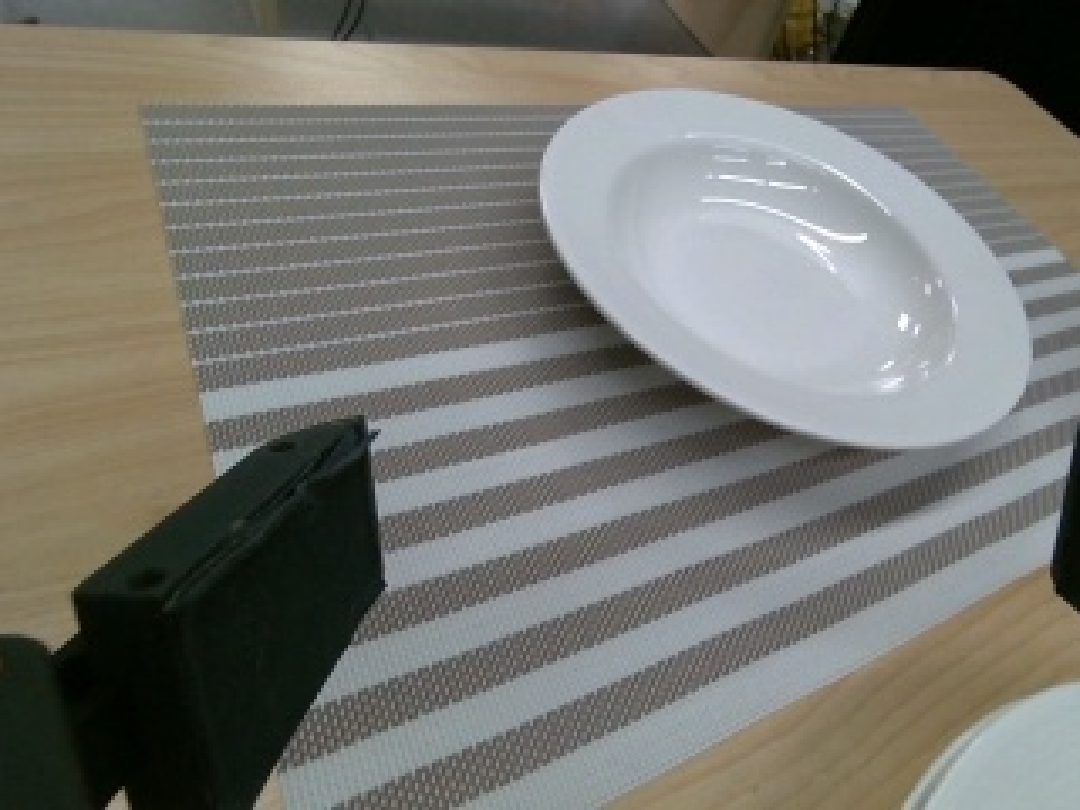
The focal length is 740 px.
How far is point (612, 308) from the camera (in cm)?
23.7
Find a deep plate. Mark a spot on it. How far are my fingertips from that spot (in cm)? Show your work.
Where the fingertips would meet: pixel (714, 454), depth ≈ 11.4 cm
Deep plate: pixel (781, 261), depth ≈ 34.1 cm
Ahead = object depth - fingertip depth = 34.1 - 11.4 = 22.7 cm
Right of the fingertips ≈ 5.1 cm
Down from the fingertips ≈ -7.4 cm
Distance = √(ahead² + right² + down²) = √(22.7² + 5.1² + (-7.4)²) = 24.4 cm
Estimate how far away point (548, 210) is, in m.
0.258
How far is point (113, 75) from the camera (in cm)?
29.3
